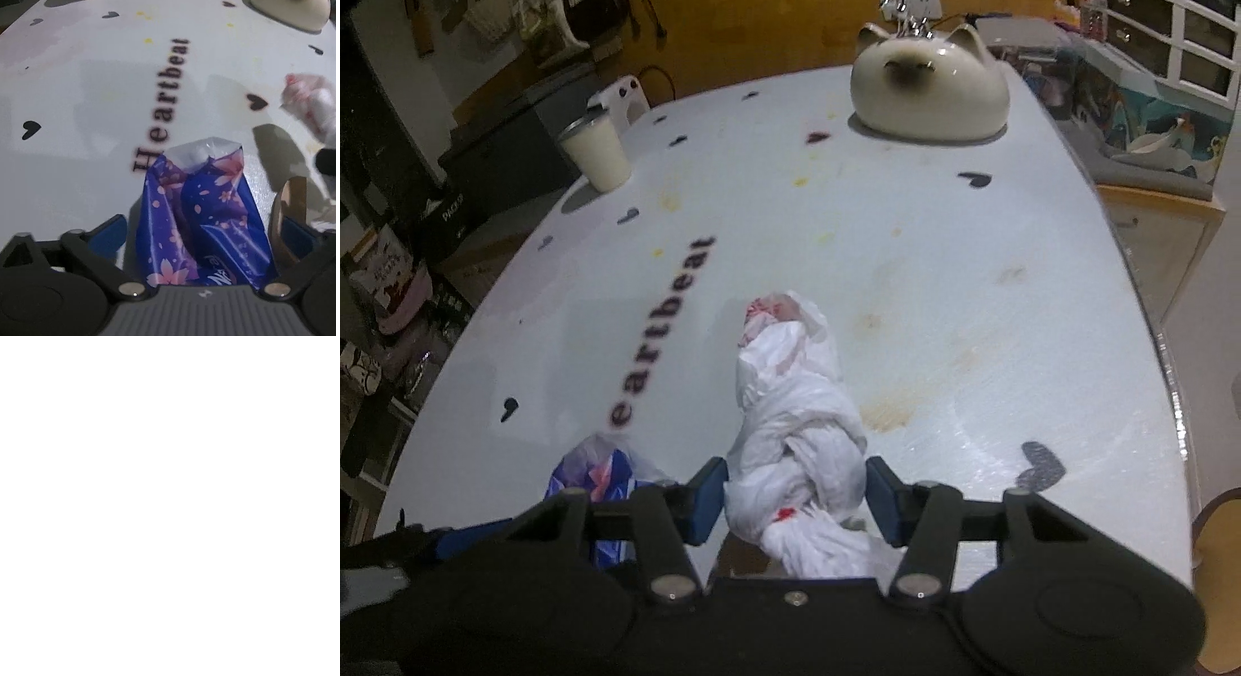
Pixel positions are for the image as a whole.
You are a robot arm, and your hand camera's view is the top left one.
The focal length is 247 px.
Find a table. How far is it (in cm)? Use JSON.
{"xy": [73, 84], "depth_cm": 25.1}
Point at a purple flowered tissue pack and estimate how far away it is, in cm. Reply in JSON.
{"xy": [202, 216], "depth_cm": 14.4}
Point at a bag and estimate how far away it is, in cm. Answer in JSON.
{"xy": [327, 123], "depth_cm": 17.5}
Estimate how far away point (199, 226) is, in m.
0.142
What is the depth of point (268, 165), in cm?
23.5
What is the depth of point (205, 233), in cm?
14.0
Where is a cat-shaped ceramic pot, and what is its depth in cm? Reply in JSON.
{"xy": [291, 1], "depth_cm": 38.4}
